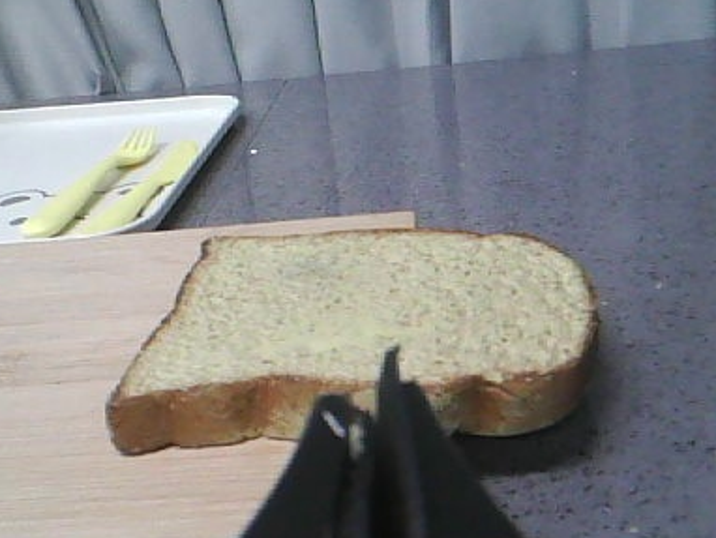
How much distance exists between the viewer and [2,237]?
1.573ft

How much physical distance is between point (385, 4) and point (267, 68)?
0.11 m

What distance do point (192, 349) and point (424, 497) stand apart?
0.684ft

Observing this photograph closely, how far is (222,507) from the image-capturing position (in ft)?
0.81

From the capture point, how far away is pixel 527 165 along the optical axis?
510 mm

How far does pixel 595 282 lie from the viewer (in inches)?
14.59

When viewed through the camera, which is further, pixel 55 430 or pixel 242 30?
pixel 242 30

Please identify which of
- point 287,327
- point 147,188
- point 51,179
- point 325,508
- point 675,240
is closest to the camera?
point 325,508

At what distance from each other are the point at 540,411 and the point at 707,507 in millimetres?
48

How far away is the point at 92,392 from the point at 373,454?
0.749ft

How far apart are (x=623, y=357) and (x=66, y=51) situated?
59.7cm

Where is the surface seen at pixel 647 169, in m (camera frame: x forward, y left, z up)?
(0.484, -0.152, 0.052)

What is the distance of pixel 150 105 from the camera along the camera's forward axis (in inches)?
26.70

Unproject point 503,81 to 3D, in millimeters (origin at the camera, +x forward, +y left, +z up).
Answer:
(685, -109, 141)

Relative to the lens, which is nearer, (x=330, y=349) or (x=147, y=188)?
(x=330, y=349)

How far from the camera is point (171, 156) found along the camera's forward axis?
57.6 centimetres

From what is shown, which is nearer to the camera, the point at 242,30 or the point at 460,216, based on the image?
the point at 460,216

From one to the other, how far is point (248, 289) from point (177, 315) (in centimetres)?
2.7

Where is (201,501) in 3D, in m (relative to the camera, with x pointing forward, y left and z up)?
(0.249, 0.041, -0.061)

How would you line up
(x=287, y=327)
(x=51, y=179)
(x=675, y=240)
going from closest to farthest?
1. (x=287, y=327)
2. (x=675, y=240)
3. (x=51, y=179)

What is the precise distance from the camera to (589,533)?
0.802ft

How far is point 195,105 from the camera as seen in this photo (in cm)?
67.2

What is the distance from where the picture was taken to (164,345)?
0.958ft
